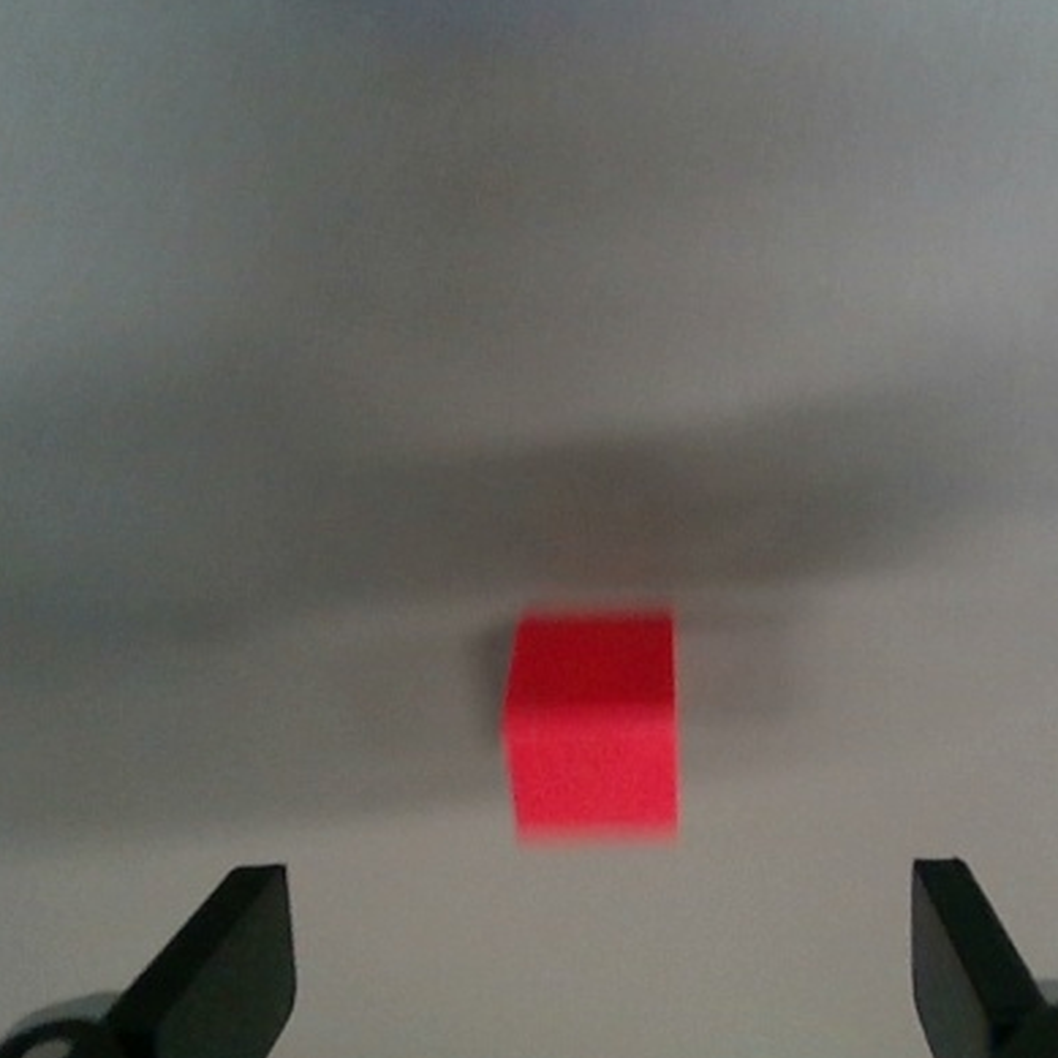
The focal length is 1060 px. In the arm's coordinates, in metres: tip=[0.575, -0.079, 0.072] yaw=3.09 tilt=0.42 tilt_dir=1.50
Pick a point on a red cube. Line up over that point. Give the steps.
Red cube: pixel (591, 700)
Going straight down, the gripper lands at: (623, 573)
Gap right in the picture ≈ -0.006 m
Gap up in the picture ≈ -0.015 m
Picture right, in the arm's axes = (cos(yaw), sin(yaw)) = (cos(3.09), sin(3.09)) = (-0.999, 0.052)
Picture up, in the arm's axes = (-sin(yaw), cos(yaw)) = (-0.052, -0.999)
Move = gap right × picture right + gap up × picture up = -0.006 × (-0.999, 0.052) + (-0.015) × (-0.052, -0.999) = (0.007, 0.015) m
Target = tip + move = (0.575, -0.079) + (0.007, 0.015) = (0.582, -0.064) m
Length of the move = √(0.007² + 0.015²) = 0.017 m
Already lined up (within 0.02 m)? 0.017 < 0.02, so yes
